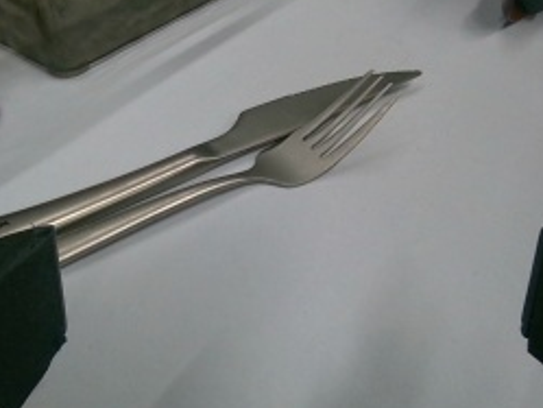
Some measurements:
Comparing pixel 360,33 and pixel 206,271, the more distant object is pixel 360,33.
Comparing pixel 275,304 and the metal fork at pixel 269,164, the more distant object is the metal fork at pixel 269,164.
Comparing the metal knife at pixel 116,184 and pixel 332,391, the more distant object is the metal knife at pixel 116,184.
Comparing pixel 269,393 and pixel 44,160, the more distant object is pixel 44,160.
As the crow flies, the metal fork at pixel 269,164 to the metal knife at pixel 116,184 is 5.8 cm.
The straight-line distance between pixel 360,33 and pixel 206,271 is 18.5 cm.
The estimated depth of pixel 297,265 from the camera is 16.0 cm.
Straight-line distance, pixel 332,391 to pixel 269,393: 1.8 cm.
